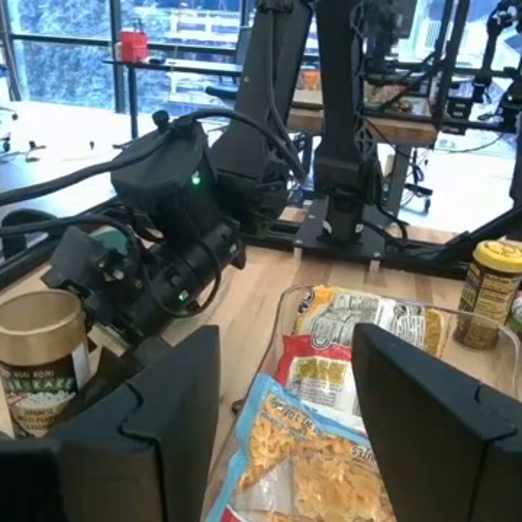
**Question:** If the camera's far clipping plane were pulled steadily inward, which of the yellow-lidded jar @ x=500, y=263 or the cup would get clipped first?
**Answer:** the yellow-lidded jar

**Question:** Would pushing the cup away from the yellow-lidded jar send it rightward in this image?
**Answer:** no

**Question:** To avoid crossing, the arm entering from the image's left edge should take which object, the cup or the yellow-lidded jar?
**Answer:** the cup

